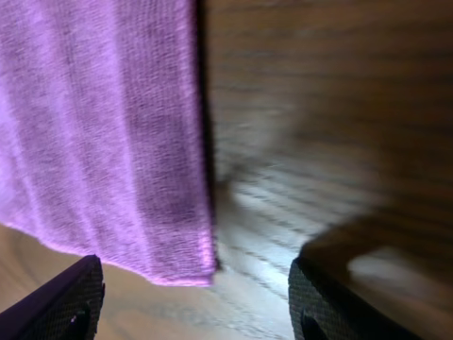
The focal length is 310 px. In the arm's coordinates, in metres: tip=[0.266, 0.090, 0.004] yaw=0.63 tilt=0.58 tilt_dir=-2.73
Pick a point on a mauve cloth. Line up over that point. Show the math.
Mauve cloth: pixel (49, 113)
Going straight down, the gripper lands at: (221, 253)
Error right in the image ≈ -0.094 m
Error up in the image ≈ 0.043 m
Image right, in the arm's axes = (cos(yaw), sin(yaw)) = (cos(0.63), sin(0.63)) = (0.808, 0.589)
Image up, in the arm's axes = (-sin(yaw), cos(yaw)) = (-0.589, 0.808)
Move = error right · image right + error up · image up = -0.094 · (0.808, 0.589) + 0.043 · (-0.589, 0.808) = (-0.101, -0.021) m
Target = tip + move = (0.266, 0.090) + (-0.101, -0.021) = (0.165, 0.069) m
Distance to move = √((-0.101)² + (-0.021)²) = 0.103 m
Lined up already (within 0.02 m)? 0.103 ≥ 0.02, so no
